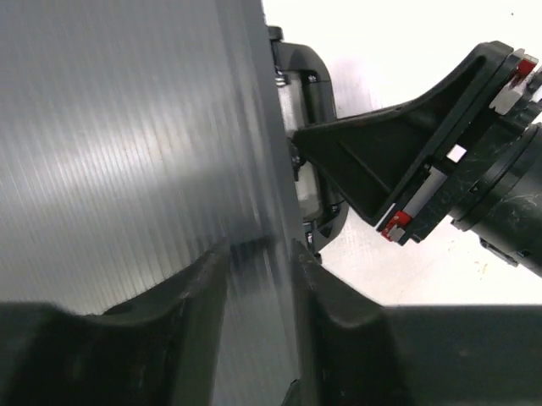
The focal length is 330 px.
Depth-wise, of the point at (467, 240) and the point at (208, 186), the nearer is the point at (208, 186).
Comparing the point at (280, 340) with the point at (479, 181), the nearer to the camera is the point at (479, 181).
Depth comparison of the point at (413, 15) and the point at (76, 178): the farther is the point at (413, 15).
